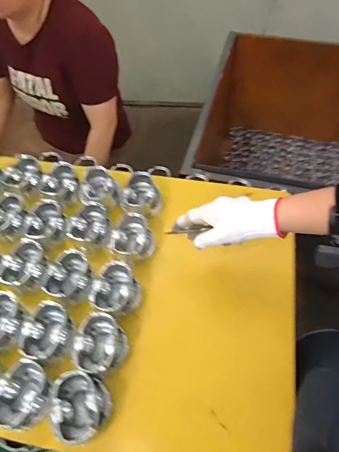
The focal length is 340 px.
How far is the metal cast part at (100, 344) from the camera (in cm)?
49.9
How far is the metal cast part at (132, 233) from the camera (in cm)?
60.3
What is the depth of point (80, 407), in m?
0.430
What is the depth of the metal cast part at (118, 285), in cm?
54.7
